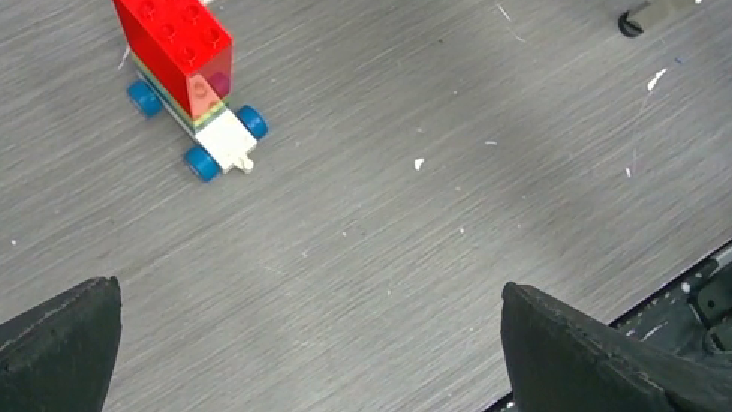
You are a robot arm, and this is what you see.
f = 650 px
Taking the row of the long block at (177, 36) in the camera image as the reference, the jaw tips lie below it.
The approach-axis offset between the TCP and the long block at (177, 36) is 20.2 centimeters.
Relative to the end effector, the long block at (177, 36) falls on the left.
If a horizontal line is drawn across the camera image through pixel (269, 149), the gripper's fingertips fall below it.
